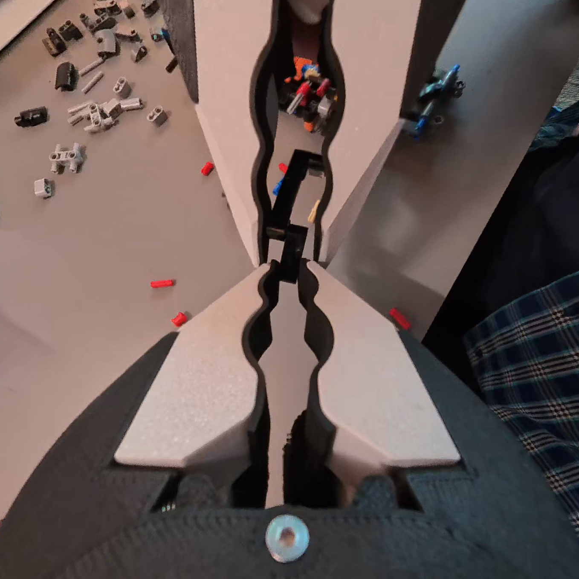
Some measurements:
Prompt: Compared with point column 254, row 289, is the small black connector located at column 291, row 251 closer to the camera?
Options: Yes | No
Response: No

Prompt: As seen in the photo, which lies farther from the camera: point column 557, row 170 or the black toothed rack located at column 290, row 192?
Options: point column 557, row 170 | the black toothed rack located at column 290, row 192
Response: point column 557, row 170

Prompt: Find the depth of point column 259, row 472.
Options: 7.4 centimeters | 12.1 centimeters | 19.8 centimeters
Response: 19.8 centimeters

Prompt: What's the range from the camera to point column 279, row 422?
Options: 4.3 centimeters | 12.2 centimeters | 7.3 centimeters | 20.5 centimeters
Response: 20.5 centimeters

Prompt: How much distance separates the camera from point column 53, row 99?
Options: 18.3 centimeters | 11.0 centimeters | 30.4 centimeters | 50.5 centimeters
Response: 30.4 centimeters

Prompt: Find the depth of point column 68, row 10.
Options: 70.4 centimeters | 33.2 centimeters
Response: 33.2 centimeters

